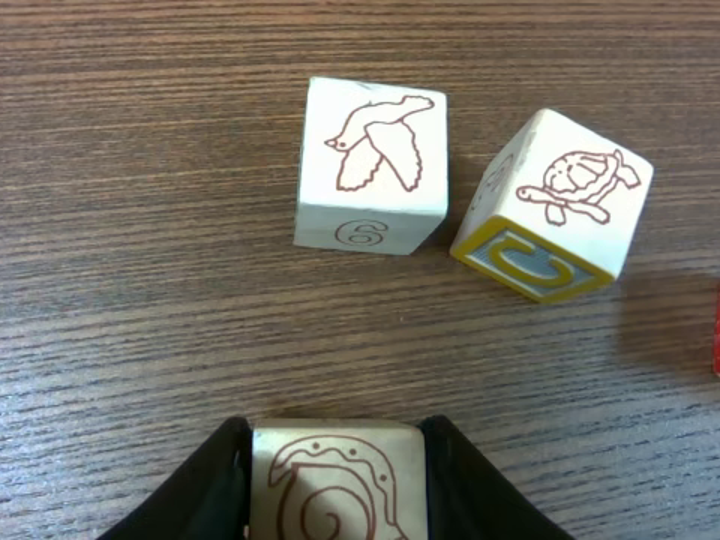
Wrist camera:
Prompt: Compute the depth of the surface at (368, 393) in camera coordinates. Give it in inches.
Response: about 4.7 inches

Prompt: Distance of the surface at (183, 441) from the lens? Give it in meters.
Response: about 0.110 meters

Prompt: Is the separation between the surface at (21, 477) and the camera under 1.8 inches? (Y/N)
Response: N

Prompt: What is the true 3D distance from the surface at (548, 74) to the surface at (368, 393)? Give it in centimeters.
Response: about 11.4 centimeters

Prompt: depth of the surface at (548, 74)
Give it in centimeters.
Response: about 15.5 centimeters

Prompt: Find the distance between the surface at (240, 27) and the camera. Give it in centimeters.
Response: about 14.1 centimeters

